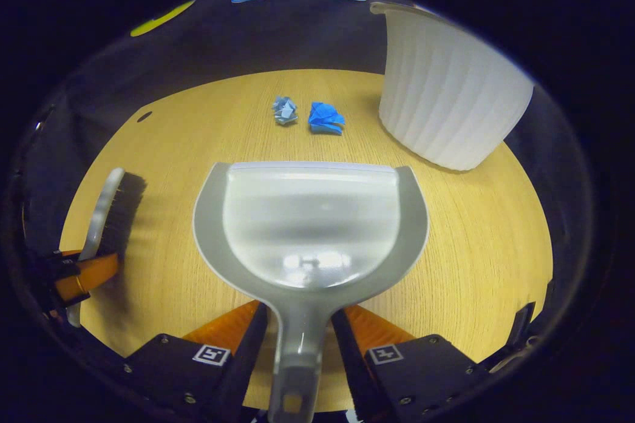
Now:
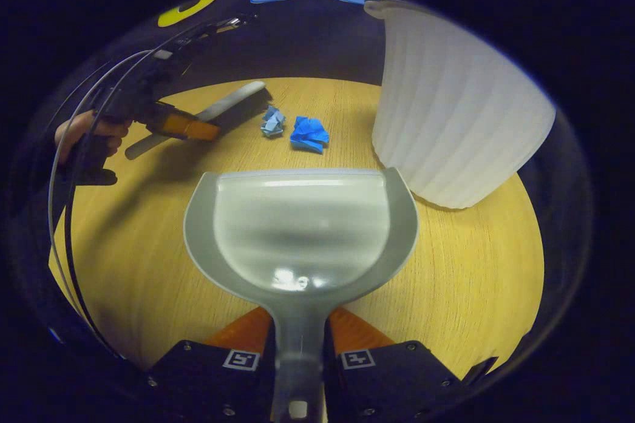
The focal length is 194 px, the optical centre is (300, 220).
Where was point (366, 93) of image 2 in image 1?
[356, 78]
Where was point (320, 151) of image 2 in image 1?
[339, 133]
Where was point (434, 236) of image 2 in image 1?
[453, 194]
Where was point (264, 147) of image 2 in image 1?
[281, 133]
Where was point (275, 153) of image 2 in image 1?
[294, 139]
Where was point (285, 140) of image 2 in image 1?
[301, 126]
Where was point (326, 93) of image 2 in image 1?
[320, 81]
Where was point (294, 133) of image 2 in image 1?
[312, 117]
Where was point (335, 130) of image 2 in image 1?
[344, 114]
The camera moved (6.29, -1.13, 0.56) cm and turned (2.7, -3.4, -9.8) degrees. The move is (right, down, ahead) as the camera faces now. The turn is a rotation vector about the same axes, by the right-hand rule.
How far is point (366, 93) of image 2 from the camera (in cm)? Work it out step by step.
Same point in image 1: (356, 78)
Lens distortion: too large to triangulate
Depth ≈ 32.8 cm
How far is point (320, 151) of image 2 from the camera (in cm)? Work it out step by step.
Same point in image 1: (339, 133)
Lens distortion: too large to triangulate
Depth ≈ 22.9 cm
